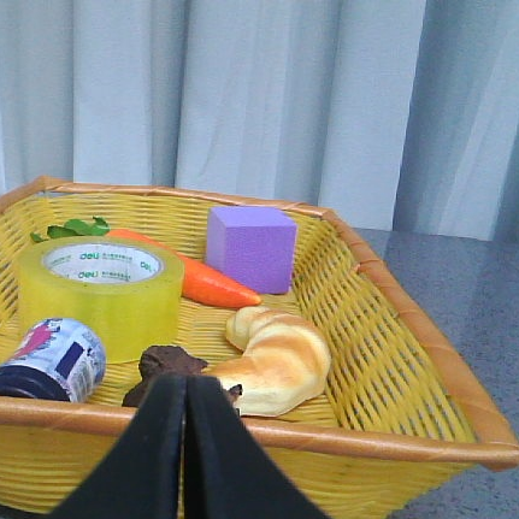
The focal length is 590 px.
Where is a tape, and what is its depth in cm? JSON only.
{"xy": [101, 298], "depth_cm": 35.2}
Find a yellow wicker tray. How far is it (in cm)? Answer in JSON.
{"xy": [80, 450], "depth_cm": 21.1}
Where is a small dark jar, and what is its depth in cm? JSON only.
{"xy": [49, 361], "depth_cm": 26.9}
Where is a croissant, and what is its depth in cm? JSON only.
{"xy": [278, 358], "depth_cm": 32.1}
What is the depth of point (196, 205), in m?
0.556
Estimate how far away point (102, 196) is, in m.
0.552
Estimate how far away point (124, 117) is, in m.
0.692
